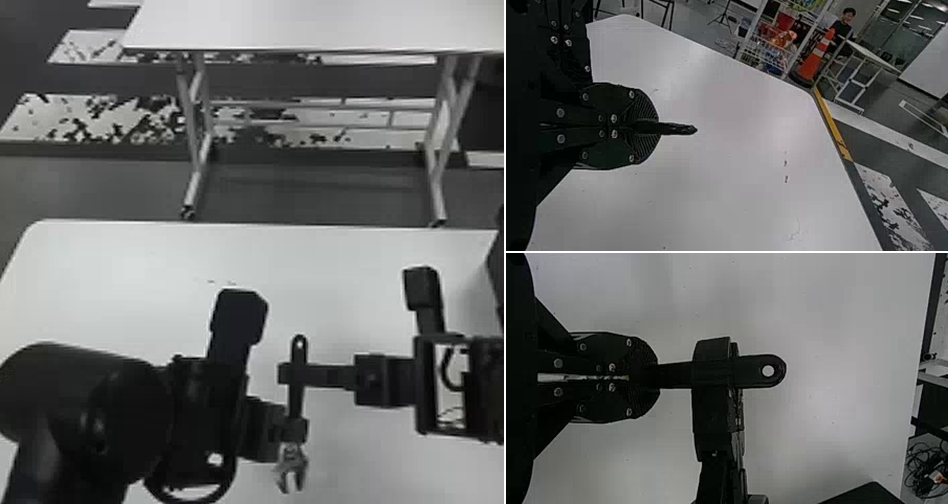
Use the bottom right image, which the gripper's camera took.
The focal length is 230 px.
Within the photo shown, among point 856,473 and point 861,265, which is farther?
point 856,473

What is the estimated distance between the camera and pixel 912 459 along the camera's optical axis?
5.512 feet

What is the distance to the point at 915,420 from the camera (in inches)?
54.75

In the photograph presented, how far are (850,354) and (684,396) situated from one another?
9.30 inches

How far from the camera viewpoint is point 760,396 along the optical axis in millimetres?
300

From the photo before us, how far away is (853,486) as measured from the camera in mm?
407

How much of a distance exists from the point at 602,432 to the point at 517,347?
0.212 metres

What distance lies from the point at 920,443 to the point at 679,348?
6.859ft

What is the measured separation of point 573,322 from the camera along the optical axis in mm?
221

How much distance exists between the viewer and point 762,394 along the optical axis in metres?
0.299

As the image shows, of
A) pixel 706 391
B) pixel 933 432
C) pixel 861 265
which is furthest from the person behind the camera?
pixel 933 432

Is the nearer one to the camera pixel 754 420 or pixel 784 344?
pixel 784 344

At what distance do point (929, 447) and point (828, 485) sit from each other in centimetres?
190.5

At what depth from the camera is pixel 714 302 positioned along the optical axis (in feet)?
0.816

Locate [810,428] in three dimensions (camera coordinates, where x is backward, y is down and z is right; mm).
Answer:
(-339, 76, 126)

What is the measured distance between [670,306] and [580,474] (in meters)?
0.230

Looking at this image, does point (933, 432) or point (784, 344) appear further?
point (933, 432)

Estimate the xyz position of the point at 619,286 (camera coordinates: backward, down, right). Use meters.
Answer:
(-0.222, -0.089, -0.105)

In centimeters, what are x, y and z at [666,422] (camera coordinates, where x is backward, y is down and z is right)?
(-27.8, 5.5, -7.5)

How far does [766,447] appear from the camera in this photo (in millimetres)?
330

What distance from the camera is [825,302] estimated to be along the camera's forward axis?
0.282 metres

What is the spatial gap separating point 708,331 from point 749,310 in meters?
0.053

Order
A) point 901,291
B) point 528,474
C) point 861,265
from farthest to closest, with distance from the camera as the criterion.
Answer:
point 901,291 > point 861,265 > point 528,474
